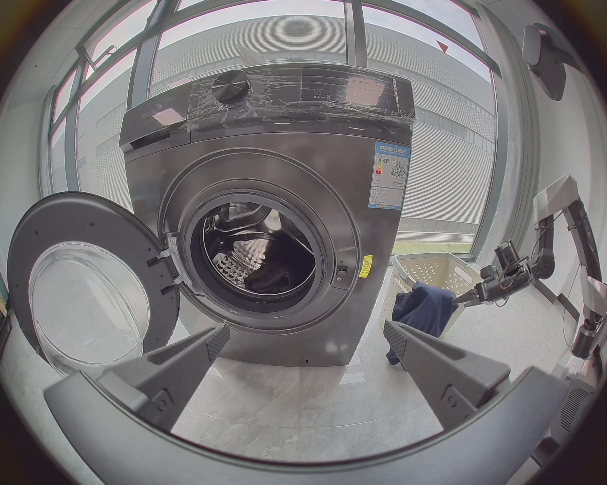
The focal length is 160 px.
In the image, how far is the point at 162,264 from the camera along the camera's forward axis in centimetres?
28.6

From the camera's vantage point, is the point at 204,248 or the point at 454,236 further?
the point at 454,236

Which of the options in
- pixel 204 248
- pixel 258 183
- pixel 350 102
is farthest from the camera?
pixel 204 248

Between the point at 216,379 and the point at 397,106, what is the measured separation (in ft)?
2.929

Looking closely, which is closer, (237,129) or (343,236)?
(237,129)

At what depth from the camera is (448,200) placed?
1030 millimetres

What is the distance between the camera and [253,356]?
1.606ft

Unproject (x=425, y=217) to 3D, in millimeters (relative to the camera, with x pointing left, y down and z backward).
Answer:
(-964, -192, -1102)

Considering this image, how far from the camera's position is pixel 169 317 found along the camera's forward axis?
311 millimetres

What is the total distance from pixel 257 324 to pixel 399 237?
1180mm

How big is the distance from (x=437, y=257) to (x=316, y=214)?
2.356 feet

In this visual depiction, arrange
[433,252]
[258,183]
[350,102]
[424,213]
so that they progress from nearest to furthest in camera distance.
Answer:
[350,102] < [258,183] < [433,252] < [424,213]

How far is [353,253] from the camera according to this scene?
311 millimetres

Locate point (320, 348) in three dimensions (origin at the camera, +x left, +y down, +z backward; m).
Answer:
(-0.053, 0.328, -0.451)

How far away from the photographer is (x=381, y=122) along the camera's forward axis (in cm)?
20.2

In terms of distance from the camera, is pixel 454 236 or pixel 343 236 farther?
pixel 454 236

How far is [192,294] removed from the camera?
0.385m

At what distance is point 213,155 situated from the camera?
234mm

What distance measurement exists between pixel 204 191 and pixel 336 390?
0.702 m

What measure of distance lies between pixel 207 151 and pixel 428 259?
872 millimetres

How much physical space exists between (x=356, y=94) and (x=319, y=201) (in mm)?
181

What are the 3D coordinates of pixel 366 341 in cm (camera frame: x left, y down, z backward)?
(-27.5, 43.4, -62.3)

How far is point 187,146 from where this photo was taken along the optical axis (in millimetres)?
222
